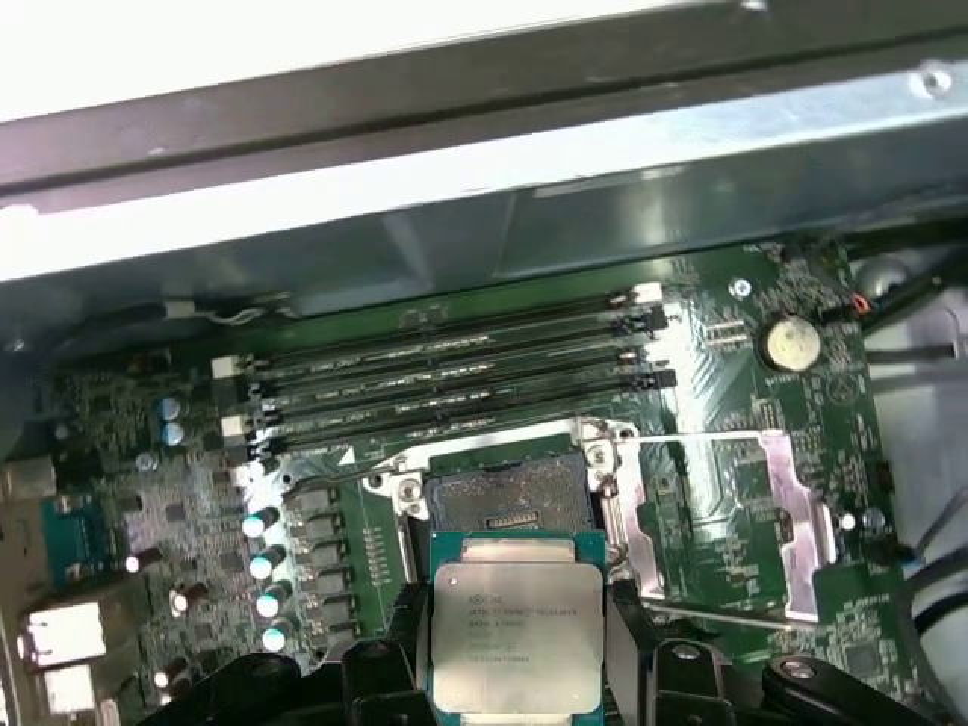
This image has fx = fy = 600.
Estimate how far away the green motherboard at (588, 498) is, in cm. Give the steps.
Physical span ≈ 28.8 cm
Opposite edges: (115, 554), (882, 464)
Span in pixels = √((882 − 115)² + (554 − 464)²) = 772 px
Depth = focal length × physical span / span in pixels = 600 × 28.8 / 772 = 22.4 cm
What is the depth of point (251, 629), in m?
0.221
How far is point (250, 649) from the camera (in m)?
0.221
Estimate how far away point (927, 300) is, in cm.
23.5
